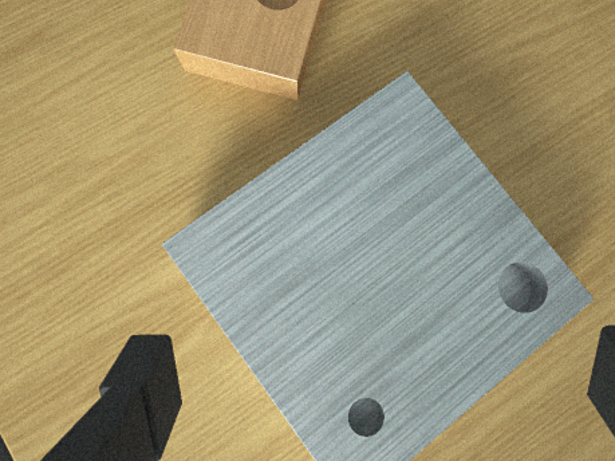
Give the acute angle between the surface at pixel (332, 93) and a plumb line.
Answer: Approx. 90°
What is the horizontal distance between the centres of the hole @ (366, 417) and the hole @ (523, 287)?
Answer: Approx. 97 mm
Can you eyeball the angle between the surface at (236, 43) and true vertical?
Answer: Approx. 90°
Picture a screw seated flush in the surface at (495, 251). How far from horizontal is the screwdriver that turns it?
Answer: Approx. 90°
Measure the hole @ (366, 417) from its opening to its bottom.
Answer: Approx. 17 mm
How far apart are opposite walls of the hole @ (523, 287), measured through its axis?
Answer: Approx. 25 mm
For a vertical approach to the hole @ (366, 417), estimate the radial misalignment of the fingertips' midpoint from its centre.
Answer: Approx. 40 mm
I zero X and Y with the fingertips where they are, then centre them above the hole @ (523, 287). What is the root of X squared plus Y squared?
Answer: Approx. 89 mm
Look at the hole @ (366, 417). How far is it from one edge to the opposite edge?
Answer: Approx. 17 mm
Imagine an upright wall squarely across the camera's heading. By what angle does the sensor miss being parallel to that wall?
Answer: Approx. 82°
